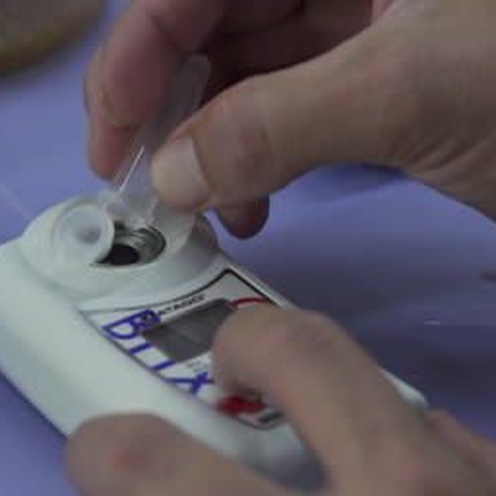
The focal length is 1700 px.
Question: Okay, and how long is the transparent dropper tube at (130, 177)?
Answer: I make the transparent dropper tube at (130, 177) about 2.2 in.

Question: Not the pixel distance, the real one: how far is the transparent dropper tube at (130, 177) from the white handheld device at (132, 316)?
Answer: 1.7 in or so.

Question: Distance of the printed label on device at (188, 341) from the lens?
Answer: Approximately 14.1 in.

